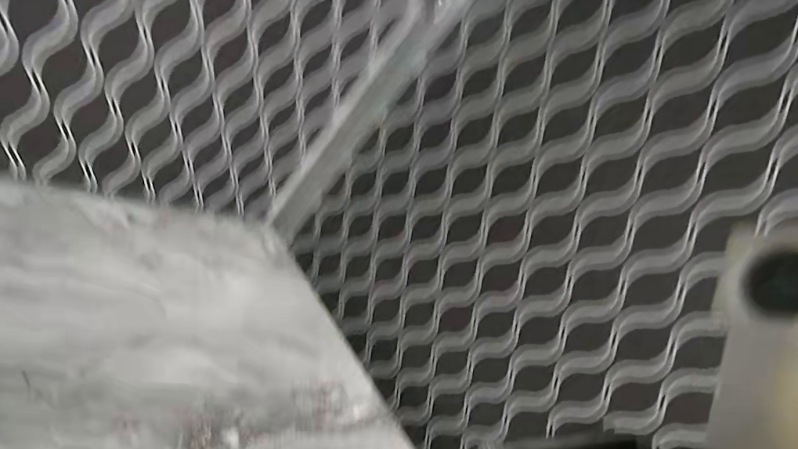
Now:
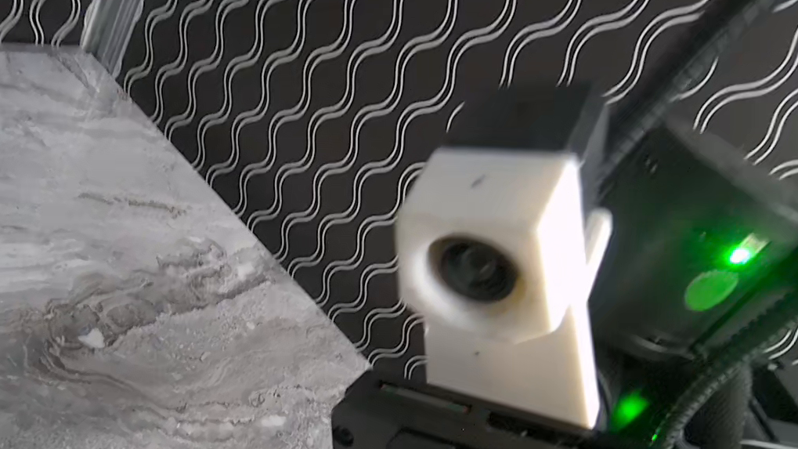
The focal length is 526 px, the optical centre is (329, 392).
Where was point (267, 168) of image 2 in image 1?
[393, 337]
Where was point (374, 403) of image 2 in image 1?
moved
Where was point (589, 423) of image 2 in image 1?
moved
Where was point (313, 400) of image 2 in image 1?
out of view
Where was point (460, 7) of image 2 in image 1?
[583, 238]
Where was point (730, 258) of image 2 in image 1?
out of view
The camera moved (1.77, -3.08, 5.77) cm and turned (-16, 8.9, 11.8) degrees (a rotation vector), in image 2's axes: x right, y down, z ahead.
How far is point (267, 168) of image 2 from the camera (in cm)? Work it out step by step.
Match in image 1: (393, 337)
Lens distortion: small, but non-square pixels can throw off triangulation
Depth ≈ 68.6 cm
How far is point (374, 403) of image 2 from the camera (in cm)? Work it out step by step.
Match in image 1: it moved, so can't triangulate
Depth ≈ 16.9 cm
